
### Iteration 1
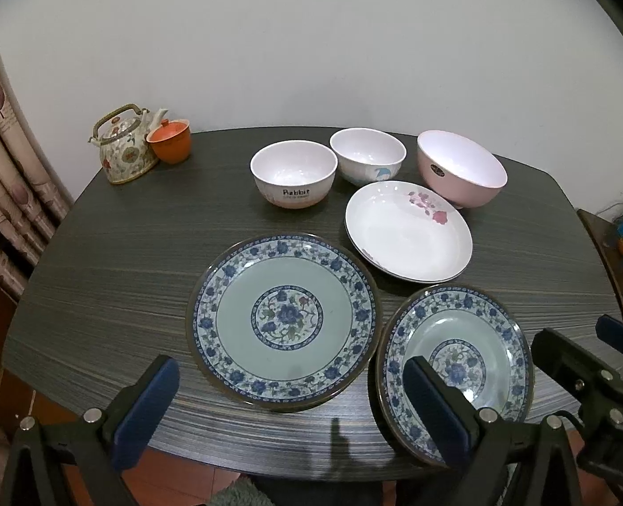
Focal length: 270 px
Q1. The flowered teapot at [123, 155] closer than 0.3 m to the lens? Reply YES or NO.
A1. NO

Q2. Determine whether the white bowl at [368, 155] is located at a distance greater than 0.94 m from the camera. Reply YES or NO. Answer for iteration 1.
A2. NO


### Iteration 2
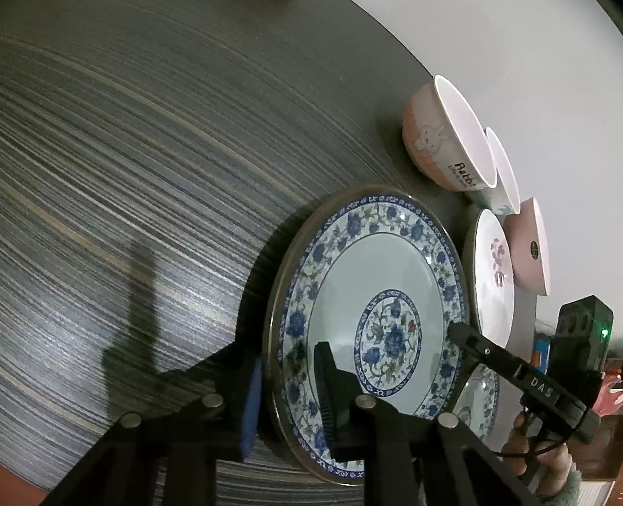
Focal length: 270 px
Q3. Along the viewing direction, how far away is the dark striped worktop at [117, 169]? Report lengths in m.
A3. 0.113 m

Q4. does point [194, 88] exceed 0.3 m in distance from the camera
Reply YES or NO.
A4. NO

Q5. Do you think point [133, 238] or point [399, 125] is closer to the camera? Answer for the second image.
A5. point [133, 238]

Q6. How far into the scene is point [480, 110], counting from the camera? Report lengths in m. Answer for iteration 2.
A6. 0.375 m

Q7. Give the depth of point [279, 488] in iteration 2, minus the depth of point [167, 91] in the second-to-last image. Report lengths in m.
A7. -0.327 m

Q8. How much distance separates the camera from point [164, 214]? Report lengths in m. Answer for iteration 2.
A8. 0.124 m

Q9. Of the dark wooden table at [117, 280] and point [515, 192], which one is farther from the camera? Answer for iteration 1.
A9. point [515, 192]

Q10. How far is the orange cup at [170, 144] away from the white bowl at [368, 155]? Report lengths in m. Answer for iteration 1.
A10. 0.345 m

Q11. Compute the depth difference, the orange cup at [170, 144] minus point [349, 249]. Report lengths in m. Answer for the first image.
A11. 0.086 m

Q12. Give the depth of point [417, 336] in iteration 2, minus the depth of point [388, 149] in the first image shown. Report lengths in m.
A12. -0.178 m

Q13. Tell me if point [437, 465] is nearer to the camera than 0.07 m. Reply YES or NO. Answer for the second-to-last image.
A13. NO

